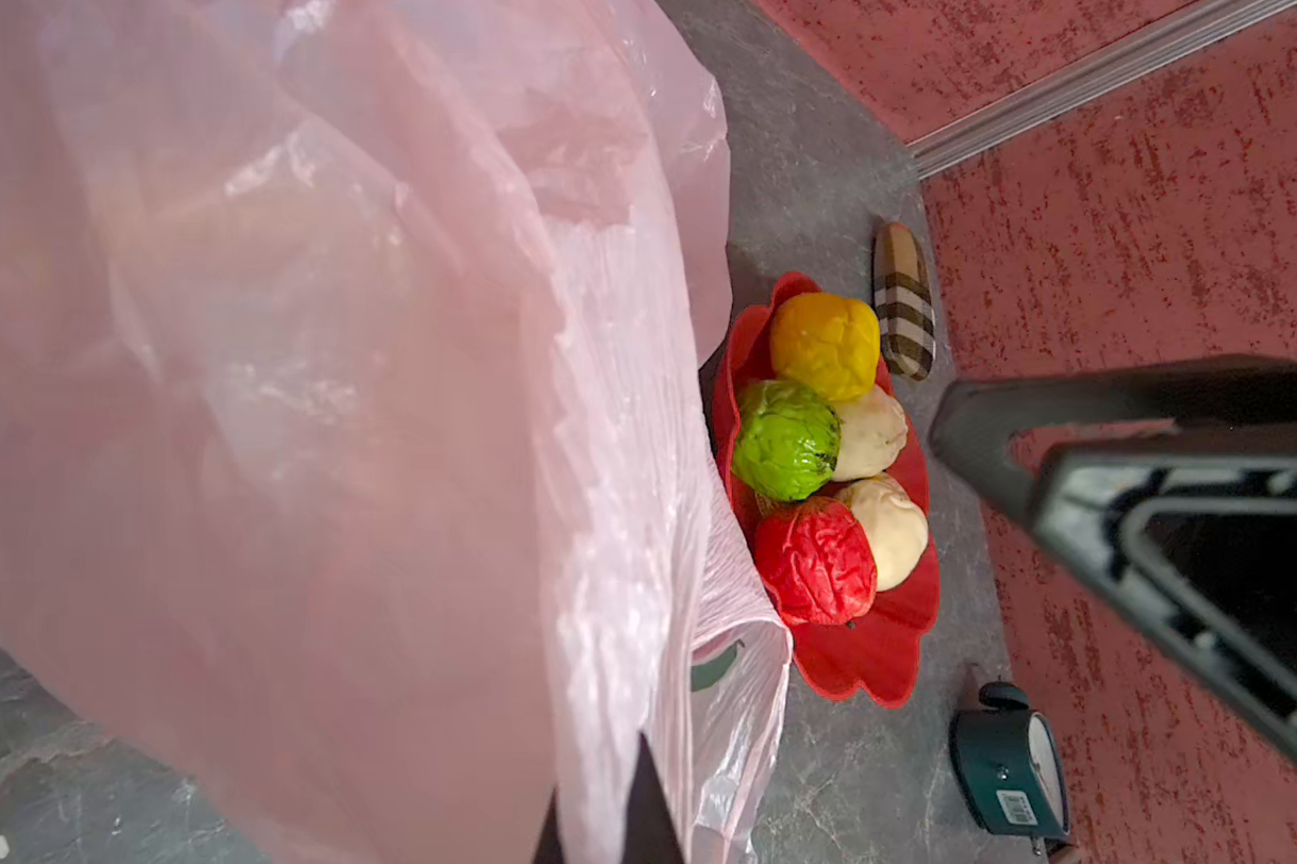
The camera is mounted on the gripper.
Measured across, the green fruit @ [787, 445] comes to 6.0 centimeters.
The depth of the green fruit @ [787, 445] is 42.1 centimeters.
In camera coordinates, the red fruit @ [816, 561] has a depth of 40.7 centimeters.
